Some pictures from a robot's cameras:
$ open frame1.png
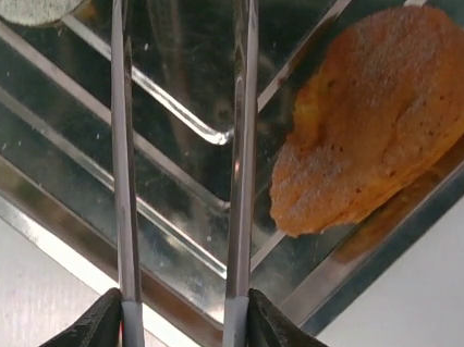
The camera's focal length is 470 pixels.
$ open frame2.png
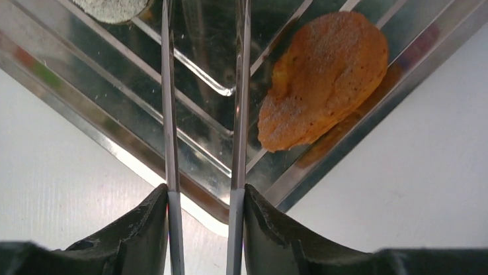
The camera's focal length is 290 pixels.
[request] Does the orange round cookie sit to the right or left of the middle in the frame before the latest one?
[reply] right
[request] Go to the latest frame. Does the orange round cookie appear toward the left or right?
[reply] right
